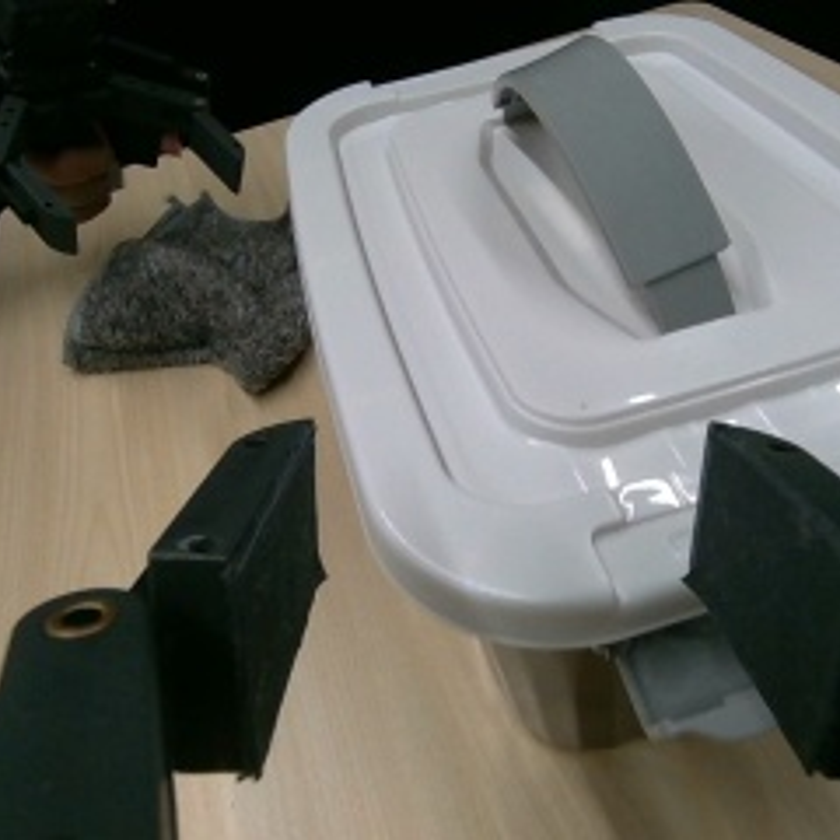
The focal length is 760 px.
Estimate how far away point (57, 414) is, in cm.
39.5
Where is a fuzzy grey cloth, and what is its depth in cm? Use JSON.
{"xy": [194, 299], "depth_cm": 38.9}
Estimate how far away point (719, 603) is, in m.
0.094
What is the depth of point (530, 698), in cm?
21.7
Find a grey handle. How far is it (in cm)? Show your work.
Location: (579, 92)
Edge pixels: (544, 60), (734, 311)
Size in the image = sqrt((734 - 544)^2 + (311 - 60)^2) = 315 px
True size: about 7.6 cm
Distance = focal length * true size / size in the image = 760 * 7.6 / 315 = 18.3 cm
